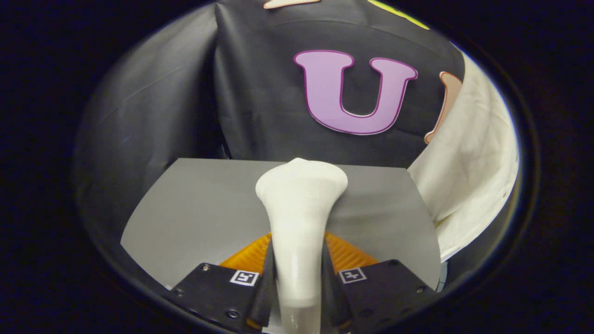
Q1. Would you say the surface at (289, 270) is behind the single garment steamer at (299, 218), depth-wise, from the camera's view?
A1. No.

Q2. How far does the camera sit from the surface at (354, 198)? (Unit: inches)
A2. 8.2 inches.

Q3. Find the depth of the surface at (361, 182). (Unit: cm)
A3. 23.3 centimeters.

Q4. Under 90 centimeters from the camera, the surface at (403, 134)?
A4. Yes.

